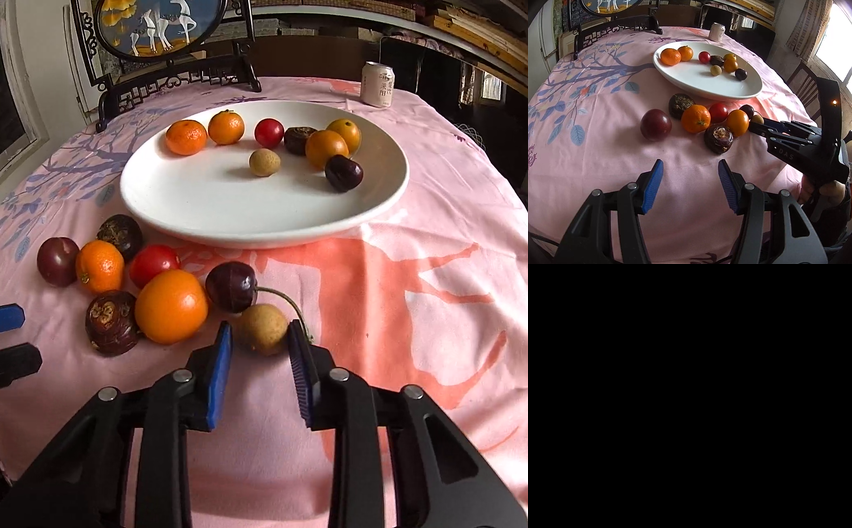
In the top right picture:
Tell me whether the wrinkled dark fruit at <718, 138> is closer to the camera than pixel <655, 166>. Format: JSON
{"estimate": false}
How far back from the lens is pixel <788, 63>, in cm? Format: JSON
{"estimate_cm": 103.2}
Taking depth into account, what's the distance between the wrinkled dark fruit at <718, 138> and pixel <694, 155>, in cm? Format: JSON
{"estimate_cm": 3.7}
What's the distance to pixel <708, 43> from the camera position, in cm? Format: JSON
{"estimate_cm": 41.9}
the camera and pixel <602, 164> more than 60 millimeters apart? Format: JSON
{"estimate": true}
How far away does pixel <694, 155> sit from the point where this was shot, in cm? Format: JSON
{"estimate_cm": 16.0}
